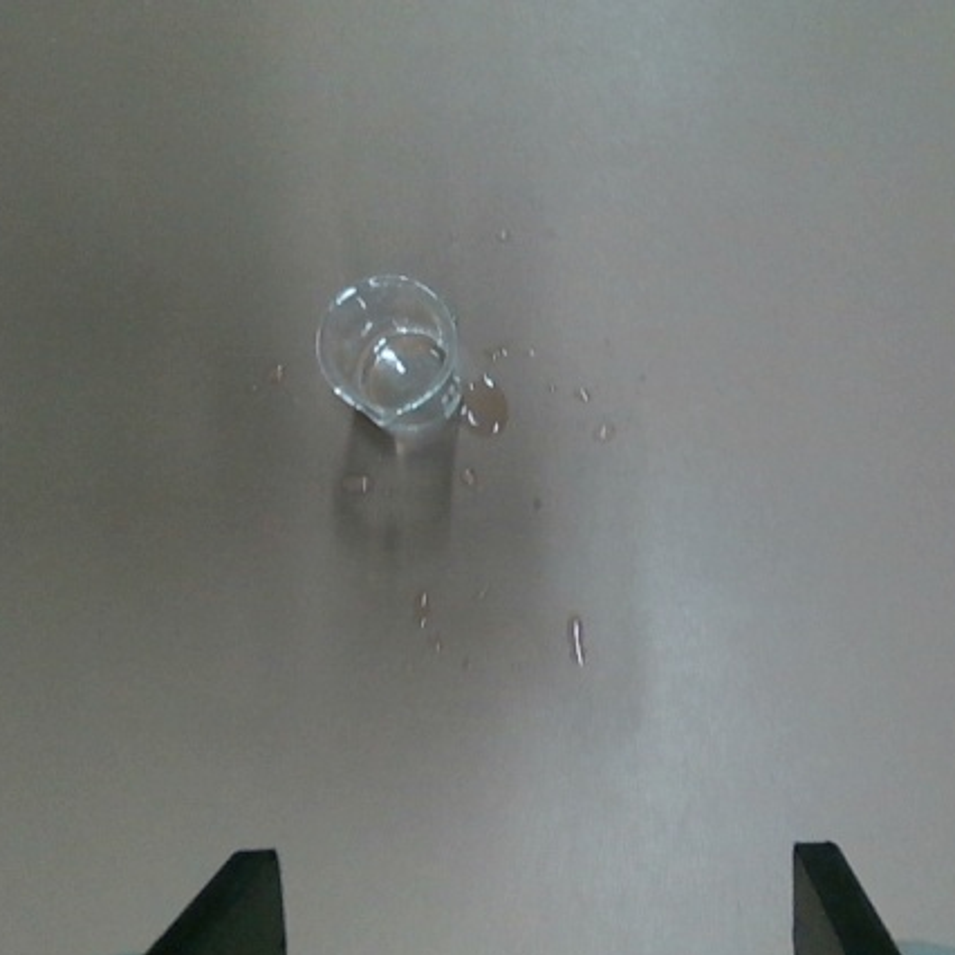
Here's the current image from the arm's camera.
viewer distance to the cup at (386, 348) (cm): 37
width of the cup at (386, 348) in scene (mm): 59
